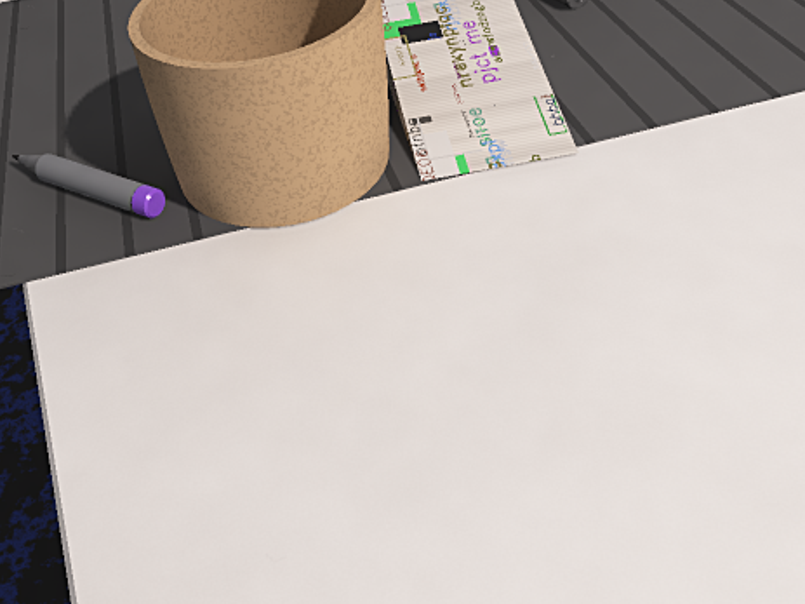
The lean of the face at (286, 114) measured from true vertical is 1°.
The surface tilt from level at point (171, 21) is 89°.
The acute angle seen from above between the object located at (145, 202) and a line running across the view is 30°.
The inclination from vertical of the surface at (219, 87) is 0°.
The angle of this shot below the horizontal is 44°.
